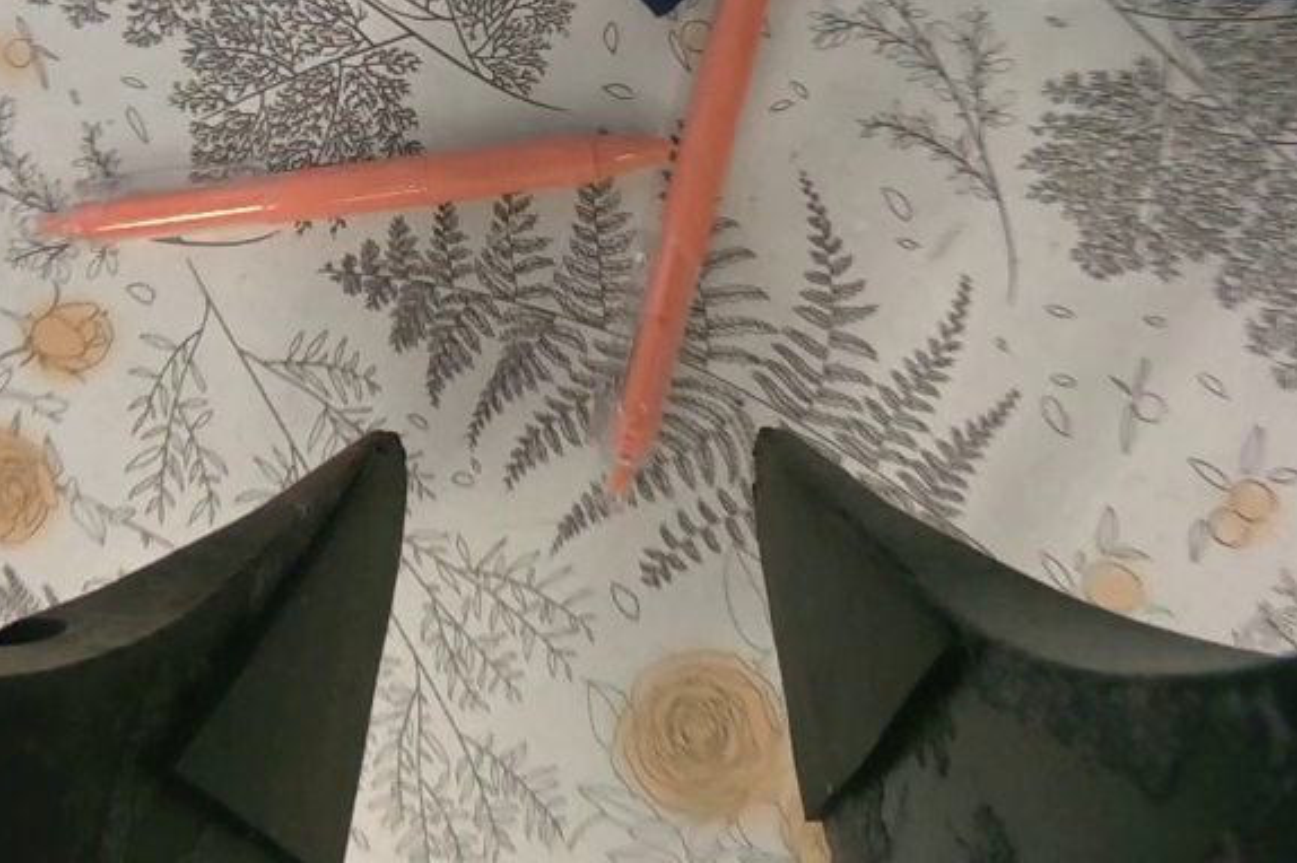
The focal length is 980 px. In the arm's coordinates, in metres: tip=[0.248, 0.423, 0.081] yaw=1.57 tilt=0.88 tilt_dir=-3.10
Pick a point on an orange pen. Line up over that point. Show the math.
Orange pen: at (715, 107)
Going straight down, the gripper lands at: (594, 414)
Offset right in the image: about 0.027 m
Offset up in the image: about 0.068 m
Image right, in the arm's axes = (cos(yaw), sin(yaw)) = (cos(1.57), sin(1.57)) = (0.001, 1.000)
Image up, in the arm's axes = (-sin(yaw), cos(yaw)) = (-1.000, 0.001)
Move = offset right * image right + offset up * image up = 0.027 * (0.001, 1.000) + 0.068 * (-1.000, 0.001) = (-0.068, 0.027) m
New position = tip + move = (0.248, 0.423) + (-0.068, 0.027) = (0.180, 0.450) m
Length of the move = sqrt((-0.068)^2 + 0.027^2) = 0.073 m
Lined up to begin with (within 0.02 m)? 0.073 >= 0.02, so no
